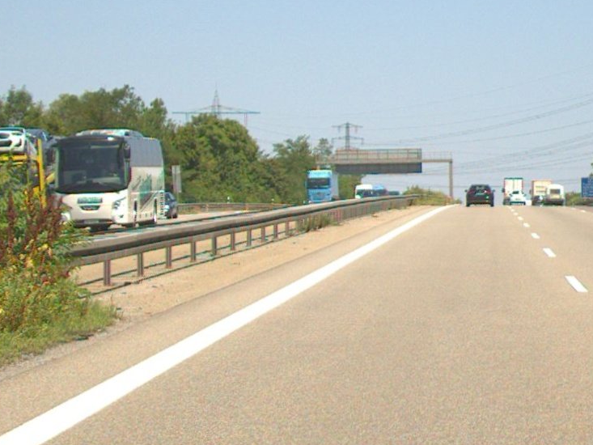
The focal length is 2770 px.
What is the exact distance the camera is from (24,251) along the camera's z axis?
2552cm

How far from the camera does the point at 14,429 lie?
16579mm

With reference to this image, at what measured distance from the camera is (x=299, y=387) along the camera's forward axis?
19.9 metres

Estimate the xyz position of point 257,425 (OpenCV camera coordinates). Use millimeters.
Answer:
(-233, 1222, 16802)

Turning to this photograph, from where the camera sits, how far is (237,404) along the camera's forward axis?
1832cm

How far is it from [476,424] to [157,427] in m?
1.96

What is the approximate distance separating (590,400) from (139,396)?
10.1 ft

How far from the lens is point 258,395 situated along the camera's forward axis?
19281mm

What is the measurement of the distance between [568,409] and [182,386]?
10.7 feet

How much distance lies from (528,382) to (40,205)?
795 cm

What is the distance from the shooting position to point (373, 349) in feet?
80.2

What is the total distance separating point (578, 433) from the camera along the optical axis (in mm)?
16282

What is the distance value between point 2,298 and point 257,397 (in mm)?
5956

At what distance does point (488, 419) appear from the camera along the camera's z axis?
1735 cm

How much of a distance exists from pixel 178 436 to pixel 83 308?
11359mm

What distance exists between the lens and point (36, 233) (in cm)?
2685

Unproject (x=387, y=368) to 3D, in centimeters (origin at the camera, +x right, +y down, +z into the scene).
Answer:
(72, 115, 2193)

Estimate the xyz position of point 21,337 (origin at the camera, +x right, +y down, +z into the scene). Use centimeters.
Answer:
(-234, 97, 2380)
